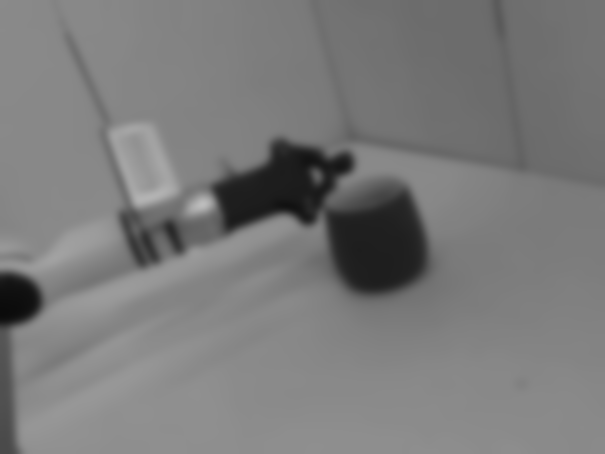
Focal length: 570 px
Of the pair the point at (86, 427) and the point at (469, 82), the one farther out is the point at (469, 82).
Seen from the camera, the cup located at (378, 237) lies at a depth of 50.6cm.
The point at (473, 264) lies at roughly 53.0cm from the camera.
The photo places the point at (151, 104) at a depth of 86.4cm.
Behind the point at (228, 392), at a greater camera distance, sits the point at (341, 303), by 7.2cm.
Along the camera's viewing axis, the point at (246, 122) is 93.0cm out.
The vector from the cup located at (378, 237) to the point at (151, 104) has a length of 50.4cm.
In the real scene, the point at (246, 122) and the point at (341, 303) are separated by 48.2cm, point to point.
